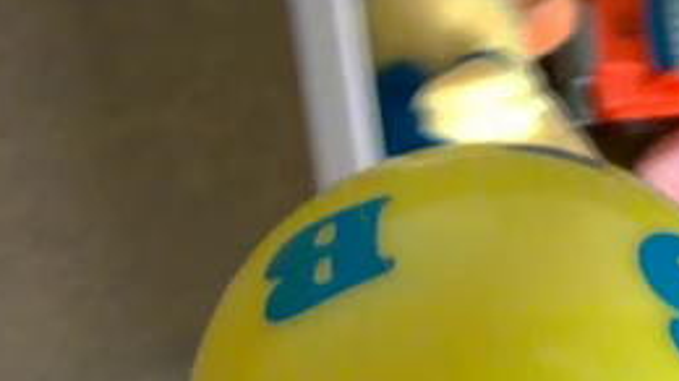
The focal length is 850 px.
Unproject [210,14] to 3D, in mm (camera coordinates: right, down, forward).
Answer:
(-41, -58, 289)

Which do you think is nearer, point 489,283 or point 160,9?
point 489,283

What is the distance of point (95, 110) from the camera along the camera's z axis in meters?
0.285

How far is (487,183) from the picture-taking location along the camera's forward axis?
76 millimetres

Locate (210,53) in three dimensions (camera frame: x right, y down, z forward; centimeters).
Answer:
(-4.1, -4.5, 28.9)

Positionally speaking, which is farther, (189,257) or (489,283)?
(189,257)

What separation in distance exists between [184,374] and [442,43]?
0.137m

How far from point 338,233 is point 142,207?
0.712 ft

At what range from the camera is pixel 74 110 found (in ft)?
0.932

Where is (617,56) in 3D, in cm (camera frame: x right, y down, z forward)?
(8.6, -4.2, 25.2)

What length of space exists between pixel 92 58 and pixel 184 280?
0.249 ft

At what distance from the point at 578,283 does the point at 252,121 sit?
22.8 centimetres

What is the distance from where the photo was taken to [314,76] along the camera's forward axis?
28.2 centimetres

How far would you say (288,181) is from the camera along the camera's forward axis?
0.952ft

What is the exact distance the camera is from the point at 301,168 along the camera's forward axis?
29.1 cm

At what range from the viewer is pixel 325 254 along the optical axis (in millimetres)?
76

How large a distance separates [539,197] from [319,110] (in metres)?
0.206

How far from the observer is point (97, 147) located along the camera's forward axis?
0.933 feet

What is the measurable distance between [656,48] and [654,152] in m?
0.039

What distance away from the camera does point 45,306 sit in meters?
0.281
